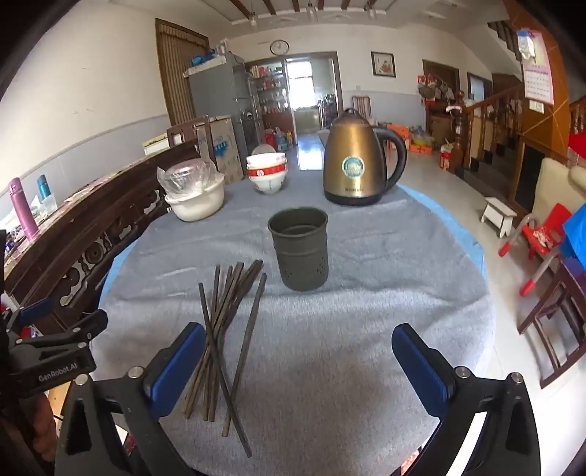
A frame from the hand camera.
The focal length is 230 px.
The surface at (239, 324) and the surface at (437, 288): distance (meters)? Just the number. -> 0.296
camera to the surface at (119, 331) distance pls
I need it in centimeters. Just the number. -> 29.1
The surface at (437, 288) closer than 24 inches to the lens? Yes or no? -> yes
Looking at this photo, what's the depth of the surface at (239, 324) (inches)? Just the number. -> 11.6
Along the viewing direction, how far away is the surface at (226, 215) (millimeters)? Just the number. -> 571
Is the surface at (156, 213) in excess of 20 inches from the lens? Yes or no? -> yes
